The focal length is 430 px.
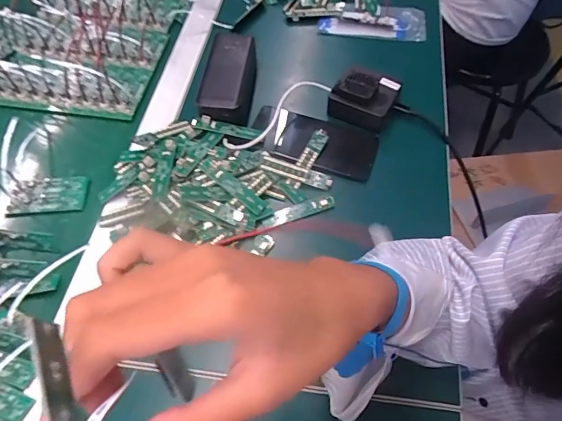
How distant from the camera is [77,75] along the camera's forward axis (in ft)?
1.74

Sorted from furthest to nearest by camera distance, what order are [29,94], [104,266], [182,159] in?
[29,94]
[182,159]
[104,266]

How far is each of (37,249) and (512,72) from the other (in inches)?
40.37

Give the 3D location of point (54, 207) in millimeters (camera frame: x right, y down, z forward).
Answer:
(-247, -3, 490)

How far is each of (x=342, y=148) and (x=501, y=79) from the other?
0.70 metres

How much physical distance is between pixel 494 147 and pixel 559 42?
16.87 inches

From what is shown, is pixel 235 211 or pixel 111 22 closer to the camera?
pixel 235 211

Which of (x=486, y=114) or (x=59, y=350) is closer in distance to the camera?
(x=59, y=350)

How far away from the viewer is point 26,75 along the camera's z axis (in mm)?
537

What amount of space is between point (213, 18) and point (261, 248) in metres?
0.38

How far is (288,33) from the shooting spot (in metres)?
0.61

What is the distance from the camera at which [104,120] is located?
21.57 inches

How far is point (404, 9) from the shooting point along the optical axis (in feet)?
2.07

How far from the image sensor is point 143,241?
196 mm

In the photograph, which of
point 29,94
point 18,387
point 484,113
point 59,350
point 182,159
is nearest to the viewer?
point 59,350

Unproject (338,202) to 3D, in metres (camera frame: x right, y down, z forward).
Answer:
(0.065, -0.009, 0.484)

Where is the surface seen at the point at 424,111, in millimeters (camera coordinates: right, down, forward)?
(258, -178, 752)

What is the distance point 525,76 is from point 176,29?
2.954ft

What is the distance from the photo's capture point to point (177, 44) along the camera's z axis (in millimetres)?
638

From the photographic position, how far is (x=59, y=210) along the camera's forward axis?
488 mm

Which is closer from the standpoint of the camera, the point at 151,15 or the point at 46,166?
the point at 46,166

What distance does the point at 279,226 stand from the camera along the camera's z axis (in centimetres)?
46.7

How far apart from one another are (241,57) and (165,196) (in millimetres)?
201
